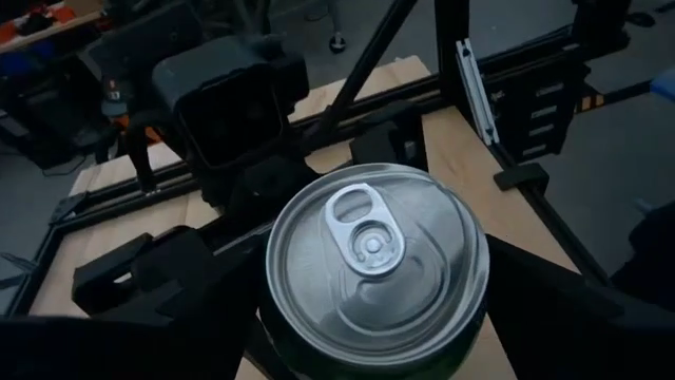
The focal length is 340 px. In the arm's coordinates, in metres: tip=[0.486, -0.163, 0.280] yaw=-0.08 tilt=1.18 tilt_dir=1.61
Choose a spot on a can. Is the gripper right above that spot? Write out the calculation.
Can: at (378, 258)
Going straight down, the gripper lands at: (371, 252)
Gap right in the picture: about 0.004 m
Gap up in the picture: about -0.016 m
Picture right, in the arm's axes = (cos(yaw), sin(yaw)) = (cos(-0.08), sin(-0.08)) = (0.997, -0.080)
Picture up, in the arm's axes = (-sin(yaw), cos(yaw)) = (0.080, 0.997)
Move = gap right * picture right + gap up * picture up = 0.004 * (0.997, -0.080) + (-0.016) * (0.080, 0.997) = (0.003, -0.016) m
Target = tip + move = (0.486, -0.163) + (0.003, -0.016) = (0.489, -0.179) m
Distance to move = sqrt(0.003^2 + (-0.016)^2) = 0.016 m
Lined up (within 0.02 m)? 0.016 < 0.02, so yes
